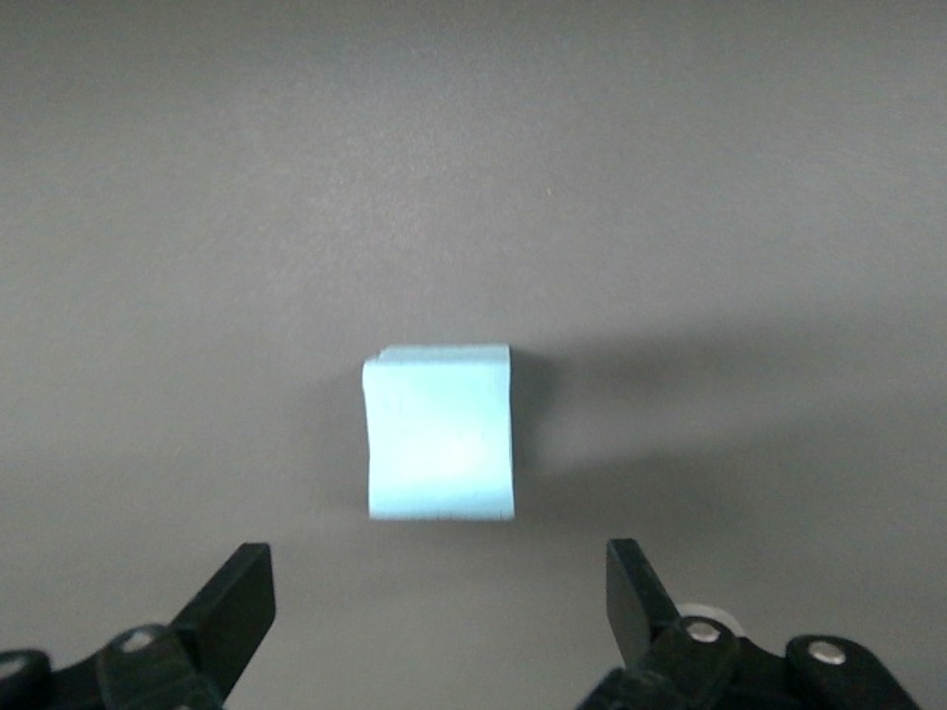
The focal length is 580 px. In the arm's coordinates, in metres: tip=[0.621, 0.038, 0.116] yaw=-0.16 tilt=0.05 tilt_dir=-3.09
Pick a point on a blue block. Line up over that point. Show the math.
Blue block: at (440, 434)
Spot straight below the gripper: (461, 499)
Gap right in the image ≈ -0.007 m
Gap up in the image ≈ 0.027 m
Image right, in the arm's axes = (cos(yaw), sin(yaw)) = (cos(-0.16), sin(-0.16)) = (0.987, -0.159)
Image up, in the arm's axes = (-sin(yaw), cos(yaw)) = (0.159, 0.987)
Move = gap right * image right + gap up * image up = -0.007 * (0.987, -0.159) + 0.027 * (0.159, 0.987) = (-0.003, 0.028) m
Goal = tip + move = (0.621, 0.038) + (-0.003, 0.028) = (0.618, 0.066) m
Distance to move = sqrt((-0.003)^2 + 0.028^2) = 0.028 m
Already lined up (within 0.02 m)? 0.028 >= 0.02, so no
